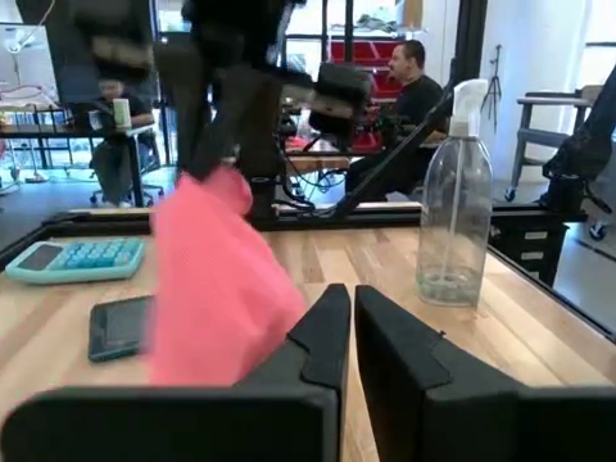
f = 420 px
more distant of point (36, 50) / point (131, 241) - point (36, 50)
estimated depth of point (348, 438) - 12.0 in
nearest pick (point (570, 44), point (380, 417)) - point (380, 417)
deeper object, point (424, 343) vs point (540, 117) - point (540, 117)
